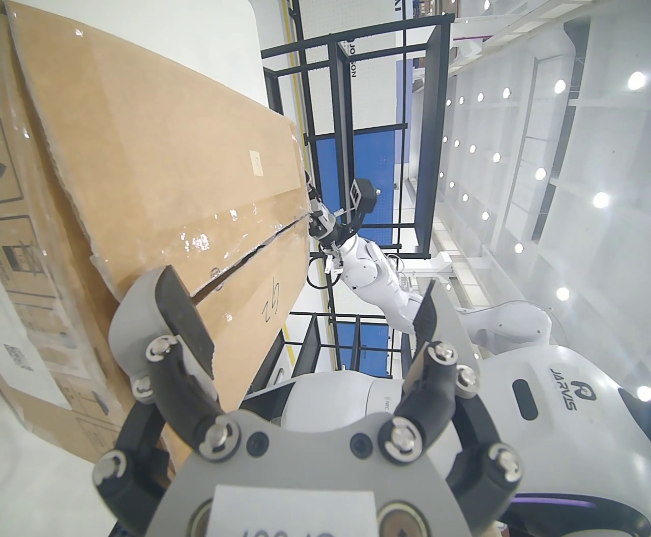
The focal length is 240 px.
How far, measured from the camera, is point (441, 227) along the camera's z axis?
570.5 cm

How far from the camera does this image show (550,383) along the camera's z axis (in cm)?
34.1

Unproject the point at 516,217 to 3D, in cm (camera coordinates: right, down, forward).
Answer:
(375.0, -100.6, 426.3)

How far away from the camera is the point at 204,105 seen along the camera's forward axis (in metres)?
0.14

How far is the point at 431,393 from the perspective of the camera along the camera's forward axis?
0.228 feet

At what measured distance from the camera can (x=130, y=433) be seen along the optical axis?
7.0cm

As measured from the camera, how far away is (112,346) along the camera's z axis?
0.264ft

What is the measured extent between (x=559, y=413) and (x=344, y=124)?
101.5cm

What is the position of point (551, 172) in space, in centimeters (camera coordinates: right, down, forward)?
(384.9, -161.7, 362.5)

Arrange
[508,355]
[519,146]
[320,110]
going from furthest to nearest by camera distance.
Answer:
[519,146] → [320,110] → [508,355]

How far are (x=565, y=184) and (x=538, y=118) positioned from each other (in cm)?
123.2

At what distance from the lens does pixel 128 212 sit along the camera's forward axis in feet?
0.30

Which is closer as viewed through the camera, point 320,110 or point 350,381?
point 350,381

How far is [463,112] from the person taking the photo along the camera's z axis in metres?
4.61

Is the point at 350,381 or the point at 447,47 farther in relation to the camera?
the point at 447,47

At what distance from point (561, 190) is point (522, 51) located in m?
2.49

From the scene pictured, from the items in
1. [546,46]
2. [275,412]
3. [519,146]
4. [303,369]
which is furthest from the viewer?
[519,146]

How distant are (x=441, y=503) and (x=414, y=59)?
327.0 cm

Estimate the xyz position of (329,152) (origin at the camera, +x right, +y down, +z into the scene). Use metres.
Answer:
(0.214, -1.427, 2.852)

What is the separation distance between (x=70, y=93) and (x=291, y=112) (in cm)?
292.1

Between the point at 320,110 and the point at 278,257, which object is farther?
the point at 320,110

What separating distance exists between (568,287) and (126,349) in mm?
5401

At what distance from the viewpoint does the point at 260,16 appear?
1.77 m
